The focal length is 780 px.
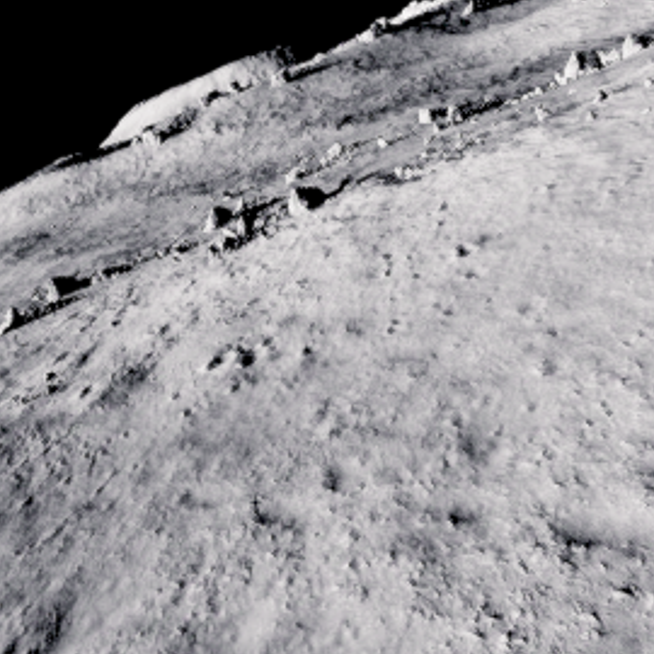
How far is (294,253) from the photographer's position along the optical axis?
2475 centimetres

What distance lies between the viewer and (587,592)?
7.34m

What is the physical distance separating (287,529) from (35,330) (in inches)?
1159

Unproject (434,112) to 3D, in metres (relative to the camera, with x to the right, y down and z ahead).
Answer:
(7.63, -16.07, 59.54)

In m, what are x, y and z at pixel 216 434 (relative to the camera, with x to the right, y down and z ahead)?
(-2.05, 1.93, 13.80)

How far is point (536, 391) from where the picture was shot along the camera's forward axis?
35.3 ft

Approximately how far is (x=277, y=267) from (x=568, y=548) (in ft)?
55.9

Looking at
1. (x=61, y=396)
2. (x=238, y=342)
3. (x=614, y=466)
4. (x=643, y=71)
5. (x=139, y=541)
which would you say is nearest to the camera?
(x=614, y=466)

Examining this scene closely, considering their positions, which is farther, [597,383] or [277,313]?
[277,313]

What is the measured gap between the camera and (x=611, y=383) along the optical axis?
1019 cm

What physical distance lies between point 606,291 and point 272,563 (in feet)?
21.8

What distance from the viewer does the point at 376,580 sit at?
853 cm

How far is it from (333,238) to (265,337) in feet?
23.3

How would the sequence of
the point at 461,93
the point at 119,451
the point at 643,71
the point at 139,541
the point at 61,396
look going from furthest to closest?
the point at 461,93
the point at 643,71
the point at 61,396
the point at 119,451
the point at 139,541

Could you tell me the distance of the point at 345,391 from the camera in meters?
13.3

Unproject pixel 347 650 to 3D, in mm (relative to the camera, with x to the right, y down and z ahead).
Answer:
(145, 3153, 7730)

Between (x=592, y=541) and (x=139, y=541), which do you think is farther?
(x=139, y=541)

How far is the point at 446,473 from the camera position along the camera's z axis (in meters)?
9.88

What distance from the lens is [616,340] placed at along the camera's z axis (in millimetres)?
11104

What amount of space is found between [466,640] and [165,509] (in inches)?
233

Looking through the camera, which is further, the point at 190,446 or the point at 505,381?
the point at 190,446

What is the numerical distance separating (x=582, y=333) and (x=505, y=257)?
14.1 ft

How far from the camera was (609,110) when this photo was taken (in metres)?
21.7
